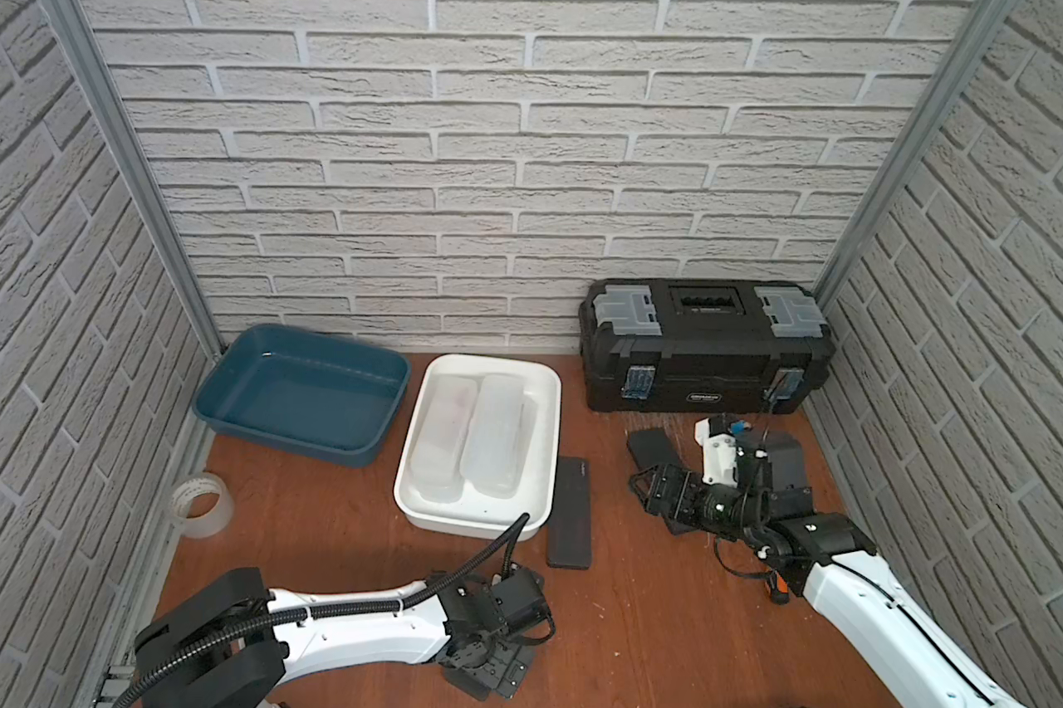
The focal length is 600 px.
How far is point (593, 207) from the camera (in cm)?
102.9
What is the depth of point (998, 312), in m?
0.773
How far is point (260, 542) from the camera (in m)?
0.966
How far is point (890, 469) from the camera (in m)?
0.977
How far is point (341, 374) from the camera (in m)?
1.188
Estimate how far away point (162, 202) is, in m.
1.007
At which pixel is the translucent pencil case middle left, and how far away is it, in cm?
(442, 433), 99.5 cm
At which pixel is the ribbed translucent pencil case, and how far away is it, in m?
(498, 460), 0.971 m
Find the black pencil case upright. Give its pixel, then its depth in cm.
(570, 529), 96.8 cm
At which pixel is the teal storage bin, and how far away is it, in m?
(291, 385), 1.199 m
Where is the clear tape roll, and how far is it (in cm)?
(207, 483), 99.0 cm
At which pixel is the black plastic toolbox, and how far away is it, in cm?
(649, 347), 101.3 cm
